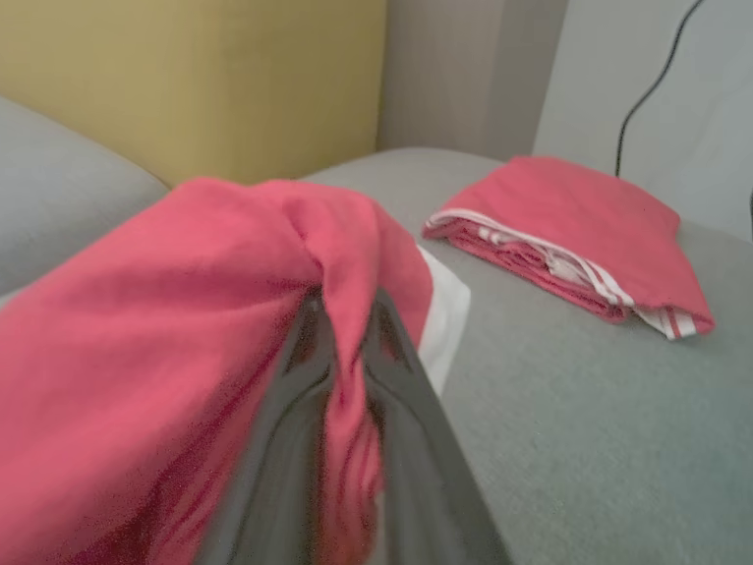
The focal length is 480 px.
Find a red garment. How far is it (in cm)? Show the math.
Position in the image: (552, 217)
Edge pixels: (473, 184), (701, 290)
Apparent size = sqrt((701 - 473)**2 + (290 - 184)**2) = 251 px
Actual size ~ 17.9 cm
Distance from the camera = focal length * actual size / apparent size = 480 * 17.9 / 251 = 34.2 cm
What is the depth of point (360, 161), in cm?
59.2
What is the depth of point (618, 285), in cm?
30.8
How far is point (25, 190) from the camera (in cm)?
50.1
